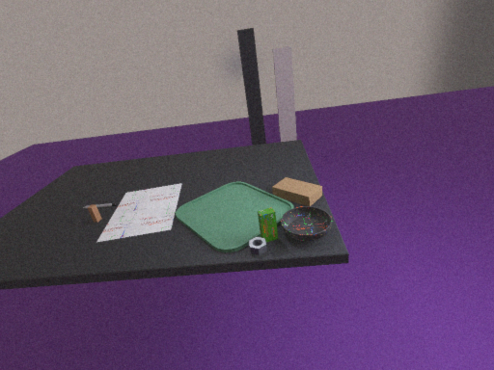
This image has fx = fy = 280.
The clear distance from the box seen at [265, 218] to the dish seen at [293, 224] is 0.016 m.
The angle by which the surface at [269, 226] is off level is 90 degrees.
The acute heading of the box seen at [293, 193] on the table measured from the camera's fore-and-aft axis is 44 degrees.
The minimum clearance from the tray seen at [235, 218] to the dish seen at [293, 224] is 0.011 m.
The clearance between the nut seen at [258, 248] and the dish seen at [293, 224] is 0.052 m.
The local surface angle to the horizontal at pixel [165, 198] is 0 degrees.
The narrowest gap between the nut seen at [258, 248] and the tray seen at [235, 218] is 0.011 m.
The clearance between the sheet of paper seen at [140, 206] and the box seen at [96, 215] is 0.031 m.
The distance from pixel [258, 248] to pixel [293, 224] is 0.138 m.
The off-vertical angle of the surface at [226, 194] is 89 degrees.
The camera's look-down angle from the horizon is 27 degrees.
